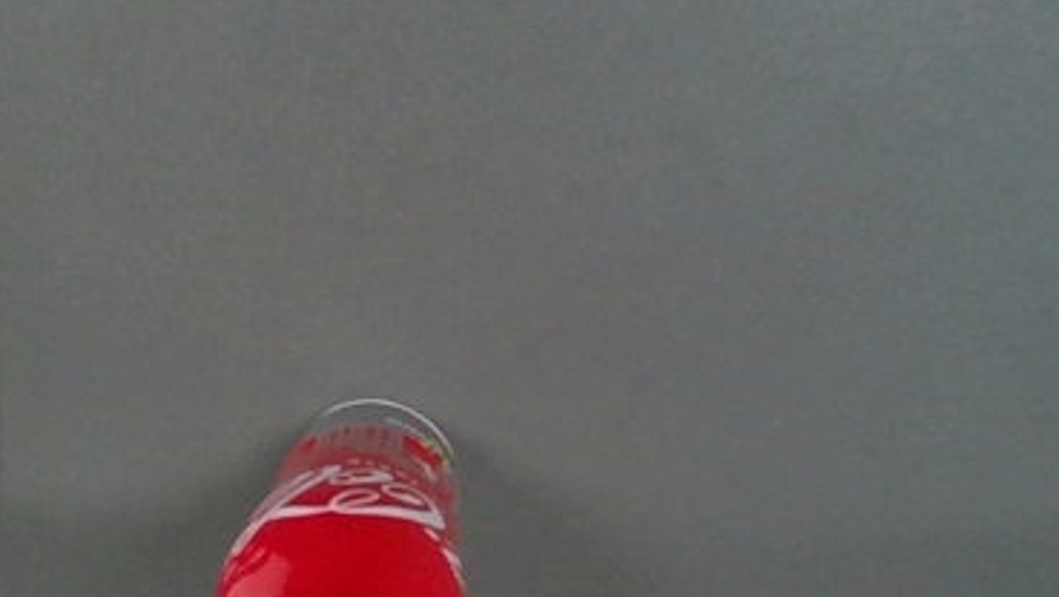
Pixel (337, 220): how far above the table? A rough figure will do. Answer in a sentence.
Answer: It's 0 inches up.
